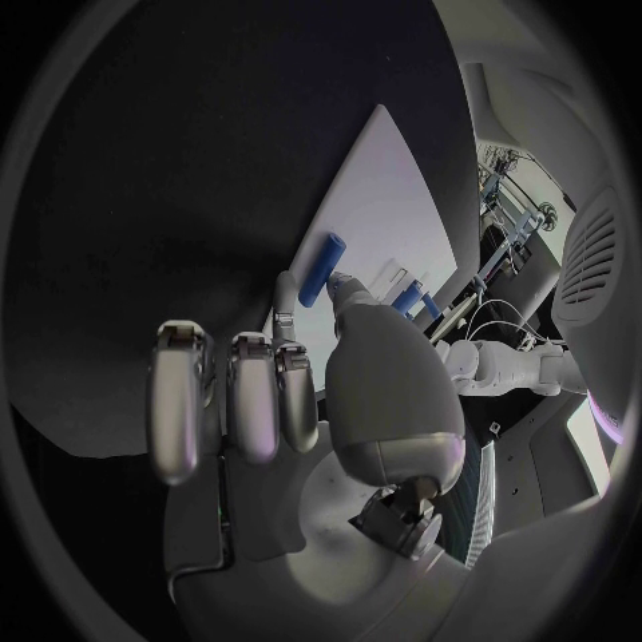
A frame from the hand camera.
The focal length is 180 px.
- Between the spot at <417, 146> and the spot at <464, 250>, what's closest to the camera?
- the spot at <417, 146>
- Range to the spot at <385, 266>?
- 18.9 centimetres
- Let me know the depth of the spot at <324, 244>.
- 12.8 centimetres
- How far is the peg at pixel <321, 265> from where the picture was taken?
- 12.7 centimetres
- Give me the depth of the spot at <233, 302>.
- 13.0 centimetres
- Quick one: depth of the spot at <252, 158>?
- 7.3 centimetres
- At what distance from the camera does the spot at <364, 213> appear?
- 12.6 centimetres
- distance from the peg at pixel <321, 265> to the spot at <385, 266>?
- 9.8 centimetres
